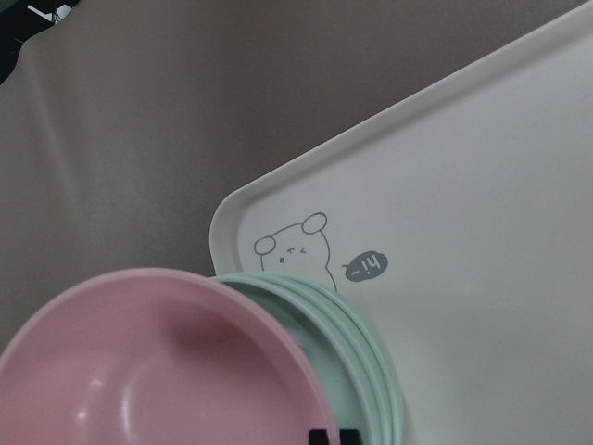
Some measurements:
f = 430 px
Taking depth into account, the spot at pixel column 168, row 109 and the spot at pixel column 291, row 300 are 21 centimetres apart.
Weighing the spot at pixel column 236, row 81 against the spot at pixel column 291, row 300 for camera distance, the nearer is the spot at pixel column 291, row 300.
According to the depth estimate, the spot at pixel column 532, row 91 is 22 centimetres from the camera.
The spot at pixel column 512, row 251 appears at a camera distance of 22 centimetres.
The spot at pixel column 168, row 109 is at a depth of 36 centimetres.
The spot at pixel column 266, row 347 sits 19 centimetres from the camera.
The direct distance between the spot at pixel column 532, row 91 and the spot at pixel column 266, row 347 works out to 19 centimetres.
